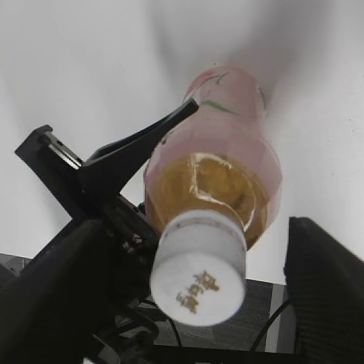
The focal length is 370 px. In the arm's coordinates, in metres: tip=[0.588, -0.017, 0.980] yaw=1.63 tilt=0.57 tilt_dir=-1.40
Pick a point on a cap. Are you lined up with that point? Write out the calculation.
Cap: pixel (199, 267)
Spot straight below the gripper: (196, 246)
Offset right in the picture ≈ 0.004 m
Offset up in the picture ≈ -0.003 m
Picture right, in the arm's axes = (cos(yaw), sin(yaw)) = (cos(1.63), sin(1.63)) = (-0.059, 0.998)
Picture up, in the arm's axes = (-sin(yaw), cos(yaw)) = (-0.998, -0.059)
Move = offset right × picture right + offset up × picture up = 0.004 × (-0.059, 0.998) + (-0.003) × (-0.998, -0.059) = (0.003, 0.004) m
Goal = tip + move = (0.588, -0.017) + (0.003, 0.004) = (0.591, -0.013) m
Distance to move = √(0.003² + 0.004²) = 0.005 m
Lined up (within 0.02 m)? 0.005 < 0.02, so yes
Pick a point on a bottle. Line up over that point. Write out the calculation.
Bottle: pixel (221, 168)
Spot straight below the gripper: (196, 246)
Offset right in the picture ≈ -0.009 m (as if seen from straight overhead; perspective puts the point's pixel right of the landing spot)
Offset up in the picture ≈ 0.011 m
Picture right, in the arm's axes = (cos(yaw), sin(yaw)) = (cos(1.63), sin(1.63)) = (-0.059, 0.998)
Picture up, in the arm's axes = (-sin(yaw), cos(yaw)) = (-0.998, -0.059)
Move = offset right × picture right + offset up × picture up = -0.009 × (-0.059, 0.998) + 0.011 × (-0.998, -0.059) = (-0.010, -0.010) m
Goal = tip + move = (0.588, -0.017) + (-0.010, -0.010) = (0.578, -0.027) m
Distance to move = √((-0.010)² + (-0.010)²) = 0.014 m
Lined up to begin with (within 0.02 m)? 0.014 < 0.02, so yes
